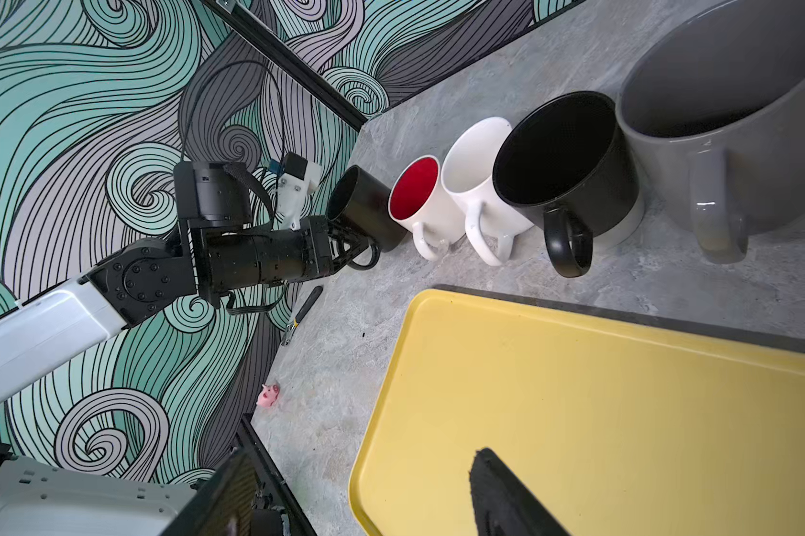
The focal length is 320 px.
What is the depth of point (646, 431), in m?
0.219
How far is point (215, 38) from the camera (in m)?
0.653
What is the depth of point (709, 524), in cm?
18.5
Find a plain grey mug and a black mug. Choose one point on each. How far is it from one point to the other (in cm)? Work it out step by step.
Plain grey mug: pixel (711, 102), depth: about 20.2 cm
Black mug: pixel (564, 176), depth: about 29.3 cm
Offset in the image plane: about 3.8 cm
Depth offset = 29.3 - 20.2 = 9.1 cm
Total distance = sqrt(offset in the image plane^2 + depth offset^2) = sqrt(3.8^2 + 9.1^2) = 9.9 cm
